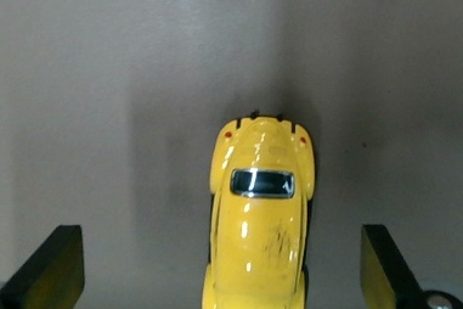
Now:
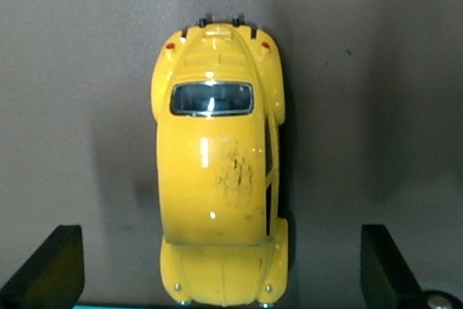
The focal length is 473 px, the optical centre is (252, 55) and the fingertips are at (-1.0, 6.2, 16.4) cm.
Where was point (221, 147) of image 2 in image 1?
[268, 222]
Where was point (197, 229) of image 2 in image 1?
[242, 282]
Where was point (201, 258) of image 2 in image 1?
[239, 303]
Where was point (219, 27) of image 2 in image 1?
[266, 121]
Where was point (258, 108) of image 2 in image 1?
[297, 193]
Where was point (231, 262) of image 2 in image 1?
[262, 307]
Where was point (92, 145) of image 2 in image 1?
[152, 201]
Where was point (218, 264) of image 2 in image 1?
[251, 308]
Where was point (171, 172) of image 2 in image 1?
[227, 238]
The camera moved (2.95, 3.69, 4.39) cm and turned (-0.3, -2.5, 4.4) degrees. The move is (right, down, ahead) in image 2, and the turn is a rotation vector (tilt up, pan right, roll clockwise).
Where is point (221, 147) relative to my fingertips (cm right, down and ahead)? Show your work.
Match in image 1: (268, 222)
Lens distortion: small
Without the rotation = (268, 222) rotated by (0.3, 2.5, -4.4) degrees = (301, 217)
Disparity in x = 301 − 221 = 80 px
Pixels from centre = 301 − 252 = 49 px
Depth = (focal length × move right − pixels from centre × move ahead) / disparity = (473 × 2.95 − 49 × 4.39) / 80 = (1395.35 − 215.11) / 80 = 1180.24 / 80 = 14.8 cm
Right of the camera = (x − centre x) × depth / focal length = (221 − 252) × 14.8 / 473 = -1.0 cm
Down from the camera = (y − centre y) × depth / focal length = (147 − 55) × 14.8 / 473 = 2.9 cm
From the fingertips = (right, down, depth) − fingertips = (-1.0, 2.9, 14.8) − (-1.0, 6.2, 16.4) = (0.0, -3.3, -1.6) cm
If I closed now, would that point be between the fingertips? no
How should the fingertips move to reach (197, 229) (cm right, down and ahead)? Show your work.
Match in image 1: (242, 282)
Lens distortion: small
Without the rotation = (242, 282) rotated by (0.3, 2.5, -4.4) degrees = (280, 278)
Disparity in x = 280 − 197 = 83 px
Pixels from centre = 280 − 252 = 28 px
Depth = (focal length × move right − pixels from centre × move ahead) / disparity = (473 × 2.95 − 28 × 4.39) / 83 = (1395.35 − 122.92) / 83 = 1272.43 / 83 = 15.3 cm
Right of the camera = (x − centre x) × depth / focal length = (197 − 252) × 15.3 / 473 = -1.8 cm
Down from the camera = (y − centre y) × depth / focal length = (229 − 55) × 15.3 / 473 = 5.6 cm
From the fingertips = (right, down, depth) − fingertips = (-1.8, 5.6, 15.3) − (-1.0, 6.2, 16.4) = (-0.8, -0.6, -1.1) cm
If I closed now, would that point be between the fingertips? yes
